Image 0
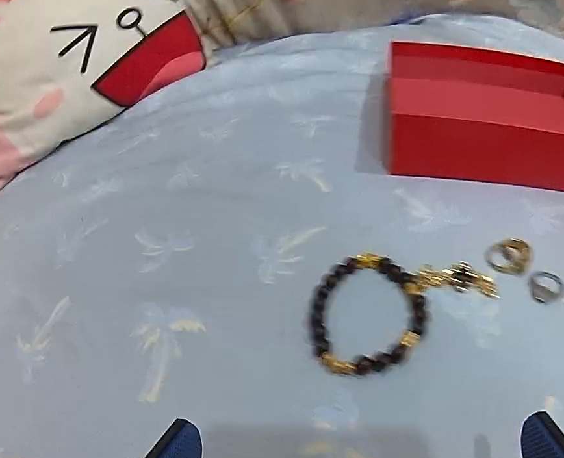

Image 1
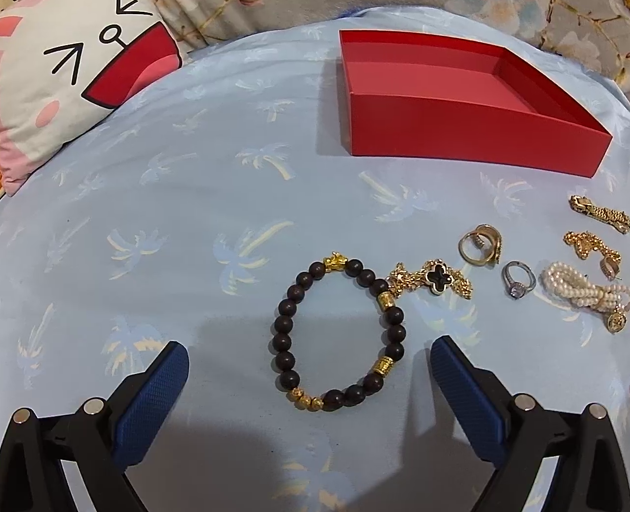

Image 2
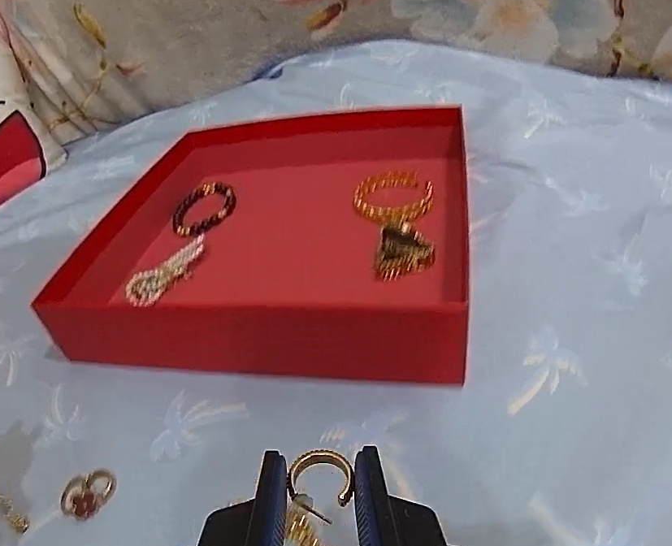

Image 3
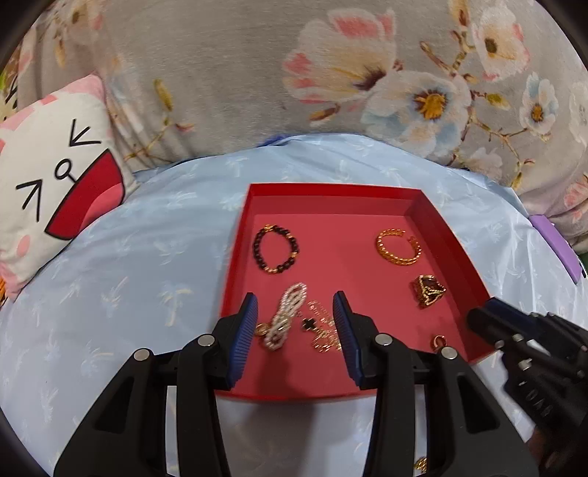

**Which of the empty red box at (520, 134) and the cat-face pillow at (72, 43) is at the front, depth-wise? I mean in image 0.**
The empty red box

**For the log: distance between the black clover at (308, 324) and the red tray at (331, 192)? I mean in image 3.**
6.8in

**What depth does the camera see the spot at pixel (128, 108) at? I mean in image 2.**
23.9in

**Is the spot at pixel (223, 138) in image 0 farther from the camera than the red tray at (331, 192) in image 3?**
Yes

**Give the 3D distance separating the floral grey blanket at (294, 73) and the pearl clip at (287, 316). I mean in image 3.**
13.4in

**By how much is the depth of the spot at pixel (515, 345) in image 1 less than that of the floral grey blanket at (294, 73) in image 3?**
6.8in

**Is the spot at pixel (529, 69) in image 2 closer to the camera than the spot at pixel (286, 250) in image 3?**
No

